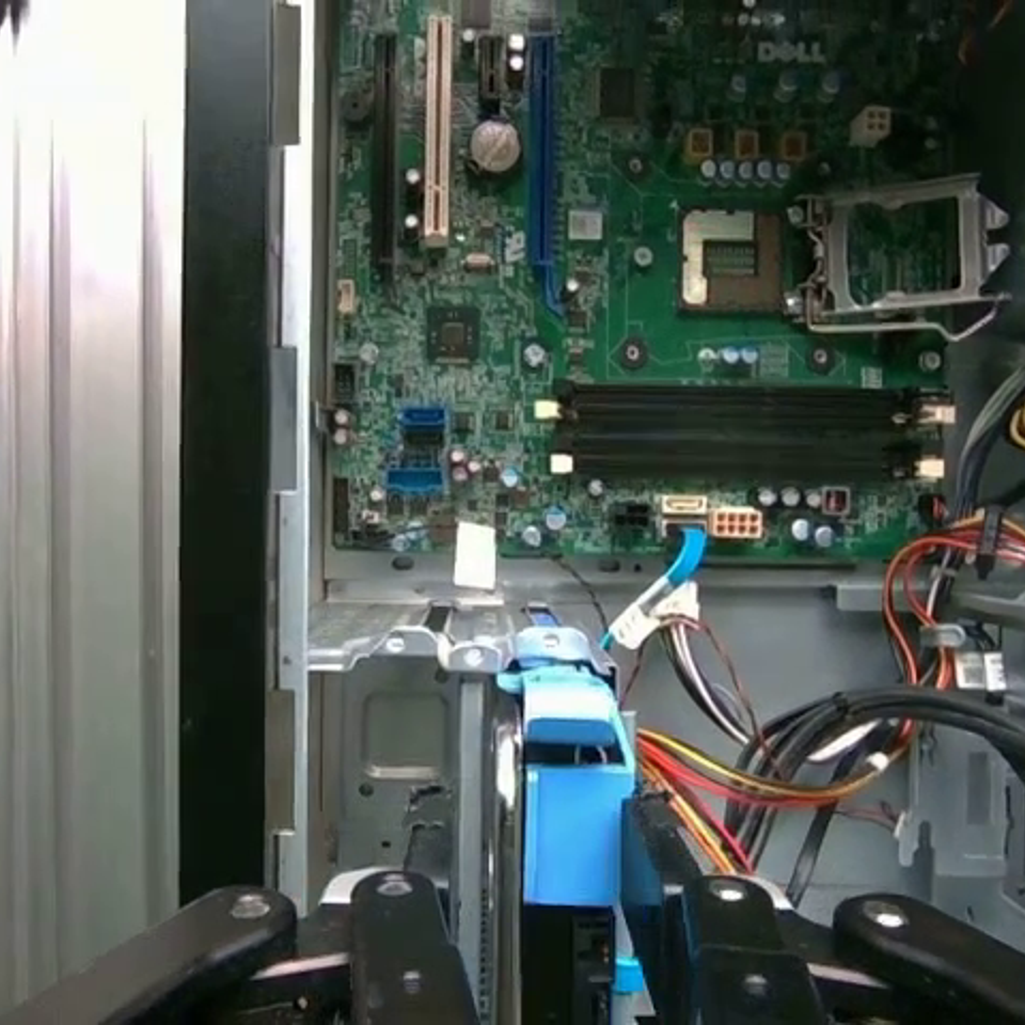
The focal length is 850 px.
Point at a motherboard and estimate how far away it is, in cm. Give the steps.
Position in the image: (645, 229)
Edge pixels: (334, 281), (979, 281)
Size in pixels = 979 − 334 = 645 px
Physical size ≈ 24.4 cm
Depth = focal length × physical size / size in pixels = 850 × 24.4 / 645 = 32.2 cm
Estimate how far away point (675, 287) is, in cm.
33.6
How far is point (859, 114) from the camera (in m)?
0.33
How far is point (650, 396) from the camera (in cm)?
33.2
